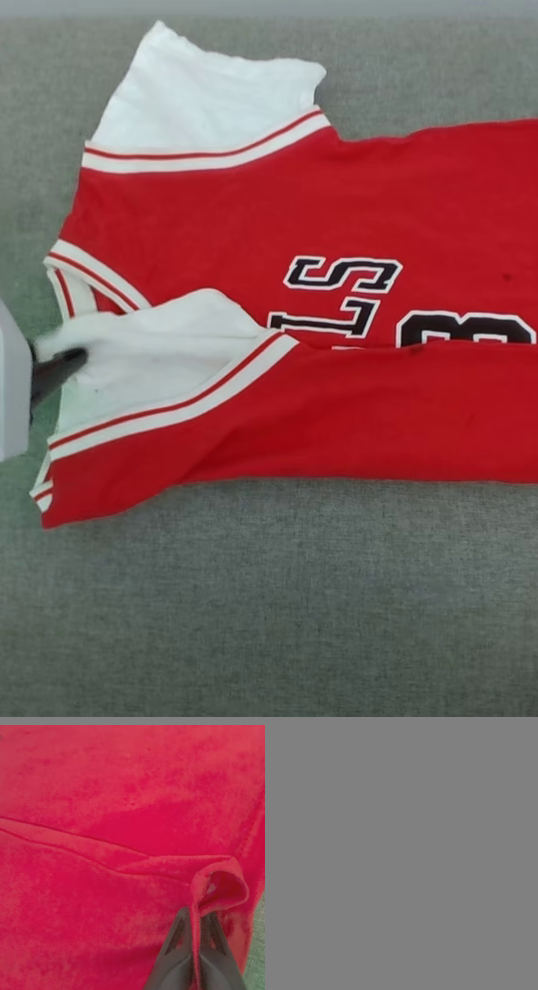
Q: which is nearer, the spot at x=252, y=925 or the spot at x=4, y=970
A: The spot at x=252, y=925.
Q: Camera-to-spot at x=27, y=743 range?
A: 14.8 cm.
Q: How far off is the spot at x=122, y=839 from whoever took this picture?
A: 11.4 cm.
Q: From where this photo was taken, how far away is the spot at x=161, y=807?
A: 11.2 cm.
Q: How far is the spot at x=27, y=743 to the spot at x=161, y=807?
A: 8.2 cm.
